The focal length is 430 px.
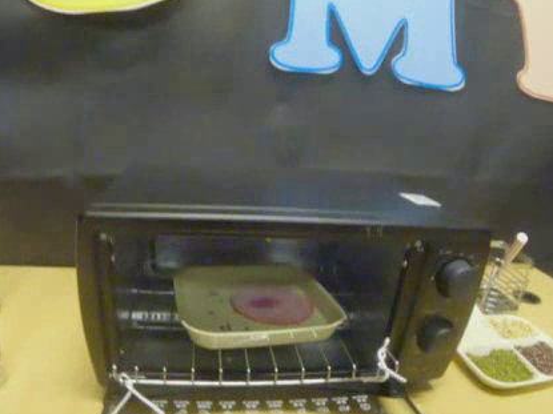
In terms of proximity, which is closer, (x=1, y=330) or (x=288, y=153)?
(x=1, y=330)

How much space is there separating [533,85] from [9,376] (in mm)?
1038

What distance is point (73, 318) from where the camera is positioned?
0.491 metres

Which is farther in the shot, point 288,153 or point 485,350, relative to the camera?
point 288,153

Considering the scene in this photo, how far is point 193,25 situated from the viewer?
60.1 cm

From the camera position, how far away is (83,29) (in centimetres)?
55.6

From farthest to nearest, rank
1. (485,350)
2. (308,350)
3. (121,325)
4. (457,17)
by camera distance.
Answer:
(457,17) > (485,350) > (308,350) > (121,325)

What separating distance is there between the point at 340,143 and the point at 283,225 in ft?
1.332

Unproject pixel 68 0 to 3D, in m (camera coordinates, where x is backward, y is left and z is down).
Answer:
(-0.532, 0.306, -0.375)

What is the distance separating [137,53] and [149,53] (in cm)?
1.8

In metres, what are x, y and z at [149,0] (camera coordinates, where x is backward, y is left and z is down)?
(-0.565, 0.182, -0.366)

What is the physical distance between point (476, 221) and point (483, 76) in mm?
506

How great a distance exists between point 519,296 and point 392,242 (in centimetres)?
37.2

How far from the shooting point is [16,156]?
572 millimetres

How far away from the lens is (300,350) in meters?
0.381

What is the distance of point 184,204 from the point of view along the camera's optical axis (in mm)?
337

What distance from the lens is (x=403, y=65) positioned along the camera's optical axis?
0.681 m

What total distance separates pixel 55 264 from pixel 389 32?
0.724m

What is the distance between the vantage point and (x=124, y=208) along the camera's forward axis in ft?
1.033

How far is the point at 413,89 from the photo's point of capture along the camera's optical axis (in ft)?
2.273

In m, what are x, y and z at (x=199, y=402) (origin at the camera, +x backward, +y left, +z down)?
(-0.360, 0.071, 0.210)

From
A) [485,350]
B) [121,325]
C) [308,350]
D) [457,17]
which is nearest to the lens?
[121,325]

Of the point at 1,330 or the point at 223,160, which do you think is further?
the point at 223,160
